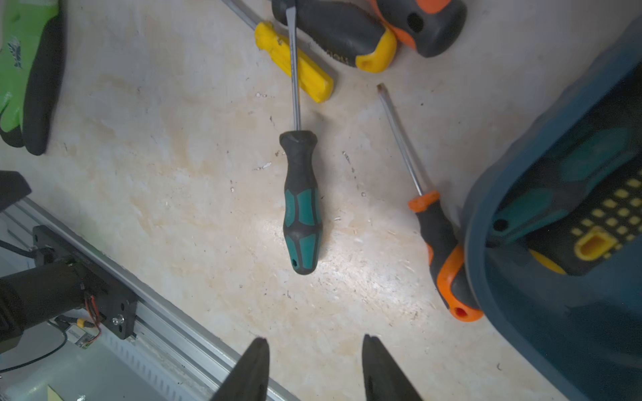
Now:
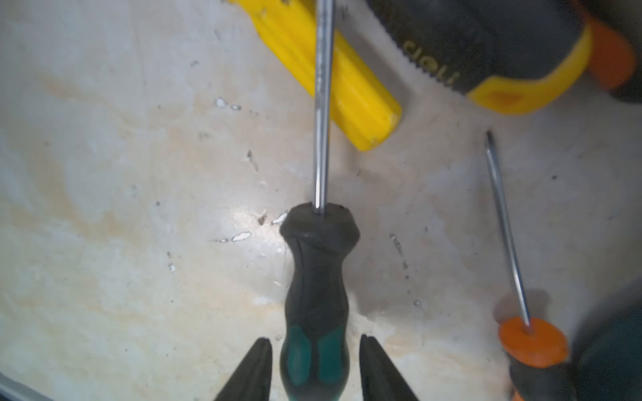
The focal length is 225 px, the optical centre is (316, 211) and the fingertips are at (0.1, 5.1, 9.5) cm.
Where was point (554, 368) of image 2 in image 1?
[431, 207]
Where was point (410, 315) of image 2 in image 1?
[361, 203]
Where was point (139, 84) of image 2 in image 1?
[224, 92]
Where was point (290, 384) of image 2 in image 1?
[285, 227]
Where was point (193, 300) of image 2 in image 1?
[242, 210]
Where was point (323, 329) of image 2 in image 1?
[300, 189]
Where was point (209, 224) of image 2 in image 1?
[251, 160]
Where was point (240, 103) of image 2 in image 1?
[267, 93]
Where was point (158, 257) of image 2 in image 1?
[226, 184]
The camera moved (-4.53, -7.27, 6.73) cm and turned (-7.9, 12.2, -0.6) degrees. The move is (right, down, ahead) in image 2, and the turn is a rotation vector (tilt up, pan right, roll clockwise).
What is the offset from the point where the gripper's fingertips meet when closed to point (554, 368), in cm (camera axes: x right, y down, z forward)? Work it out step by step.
Match in image 1: (431, 207)
Lens distortion: small
Corrected for the turn = (431, 207) rotated by (7.9, -12.2, 0.6) degrees = (377, 178)
Shift in y = 178 − 368 = -190 px
Pixels from centre = 178 − 211 = -33 px
Depth = (focal length × move down − pixels from centre × move ahead) / shift = (225 × (-7.27) − (-33) × 6.73) / (-190) = (-1635.75 − (-222.09)) / (-190) = -1413.66 / (-190) = 7.4 cm
Right of the camera ≈ 7.8 cm
Down from the camera ≈ 4.8 cm
Offset = (right, down, depth) − fingertips = (7.8, 4.8, 7.4) − (0.1, 5.1, 9.5) = (7.7, -0.3, -2.1) cm
Between the fingers? no
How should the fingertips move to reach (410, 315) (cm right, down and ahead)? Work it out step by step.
Match in image 1: (361, 203)
Lens distortion: small
Corrected for the turn = (361, 203) rotated by (7.9, -12.2, 0.6) degrees = (313, 172)
Shift in y = 172 − 315 = -143 px
Pixels from centre = 172 − 211 = -39 px
Depth = (focal length × move down − pixels from centre × move ahead) / shift = (225 × (-7.27) − (-39) × 6.73) / (-143) = (-1635.75 − (-262.47)) / (-143) = -1373.28 / (-143) = 9.6 cm
Right of the camera ≈ 4.0 cm
Down from the camera ≈ 4.1 cm
Offset = (right, down, depth) − fingertips = (4.0, 4.1, 9.6) − (0.1, 5.1, 9.5) = (3.9, -1.0, 0.1) cm
Between the fingers? maybe
